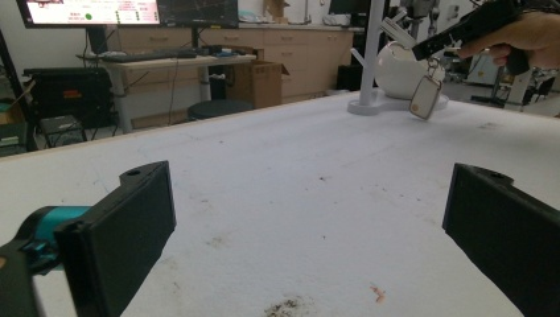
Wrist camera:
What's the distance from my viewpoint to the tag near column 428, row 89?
The depth is 47.4 cm.
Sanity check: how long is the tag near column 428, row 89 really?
Roughly 6.3 cm at its longest.
